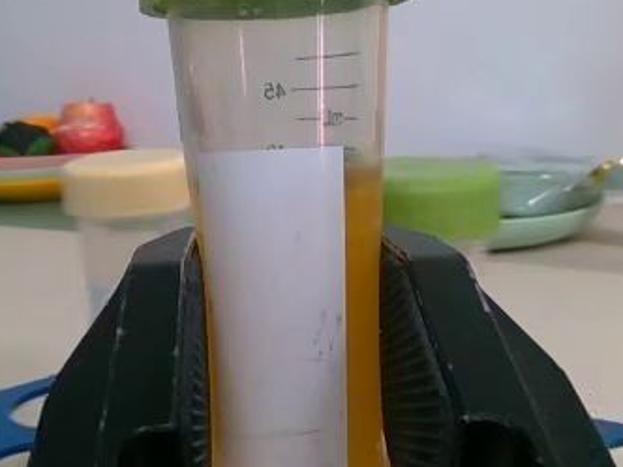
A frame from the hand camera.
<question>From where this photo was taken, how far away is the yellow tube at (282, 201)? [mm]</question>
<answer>Somewhere near 80 mm.</answer>
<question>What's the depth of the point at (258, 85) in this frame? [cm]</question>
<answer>7.9 cm, roughly.</answer>
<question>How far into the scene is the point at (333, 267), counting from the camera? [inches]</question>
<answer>Roughly 3.3 in.</answer>
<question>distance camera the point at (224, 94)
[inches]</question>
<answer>It's 3.2 in away.</answer>
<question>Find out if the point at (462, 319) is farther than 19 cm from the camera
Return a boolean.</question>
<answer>False</answer>
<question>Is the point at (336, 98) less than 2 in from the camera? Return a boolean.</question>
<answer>False</answer>
